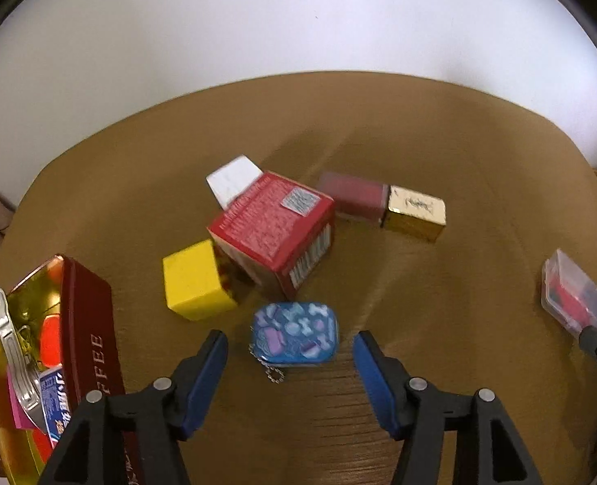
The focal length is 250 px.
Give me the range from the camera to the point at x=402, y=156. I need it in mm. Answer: 224 mm.
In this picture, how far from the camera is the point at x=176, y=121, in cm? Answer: 30.7 cm.
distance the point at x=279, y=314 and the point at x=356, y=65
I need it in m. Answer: 0.368 m.
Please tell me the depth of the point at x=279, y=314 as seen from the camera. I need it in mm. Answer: 124 mm.
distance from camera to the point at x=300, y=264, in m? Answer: 0.134 m.
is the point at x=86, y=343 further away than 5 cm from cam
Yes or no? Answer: Yes.
